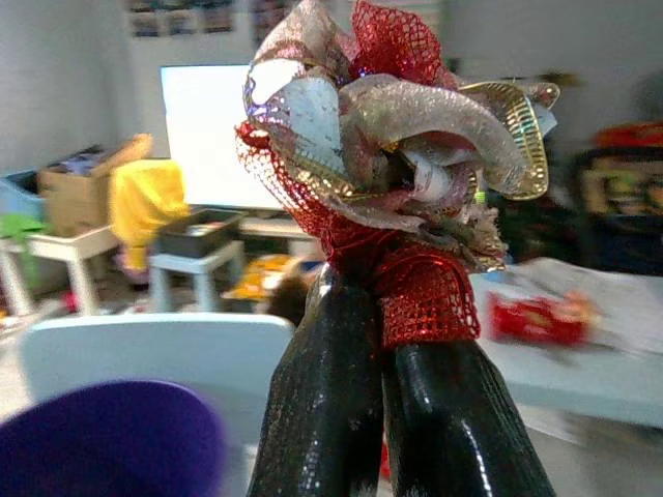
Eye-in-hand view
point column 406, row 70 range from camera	3 in
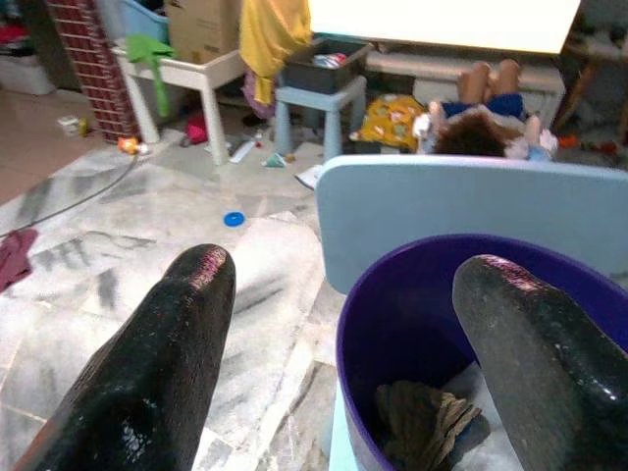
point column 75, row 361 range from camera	38 in
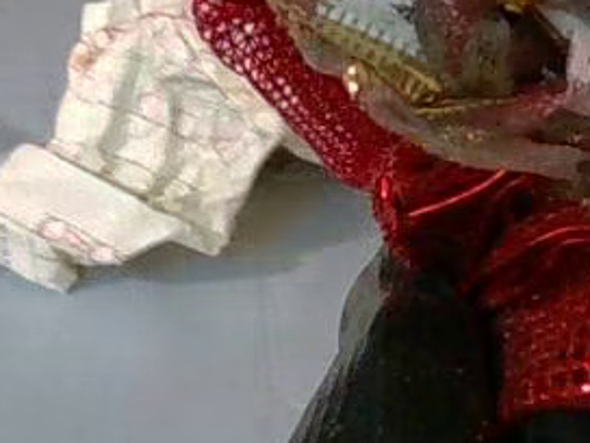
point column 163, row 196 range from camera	9 in
